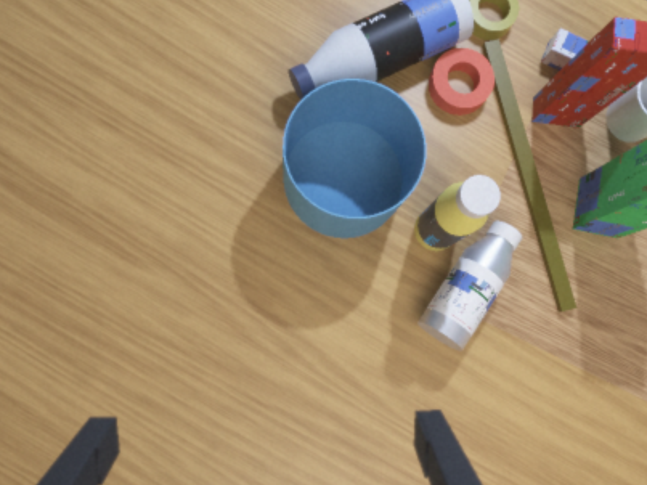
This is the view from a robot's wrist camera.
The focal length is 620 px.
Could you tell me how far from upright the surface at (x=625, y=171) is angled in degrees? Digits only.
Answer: 0
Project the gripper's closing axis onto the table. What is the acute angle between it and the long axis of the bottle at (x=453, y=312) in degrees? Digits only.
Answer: 55
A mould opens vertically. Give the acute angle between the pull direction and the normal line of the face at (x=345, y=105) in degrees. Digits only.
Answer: 89
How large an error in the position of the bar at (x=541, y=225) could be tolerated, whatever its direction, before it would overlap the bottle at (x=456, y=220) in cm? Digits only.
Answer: 7.4
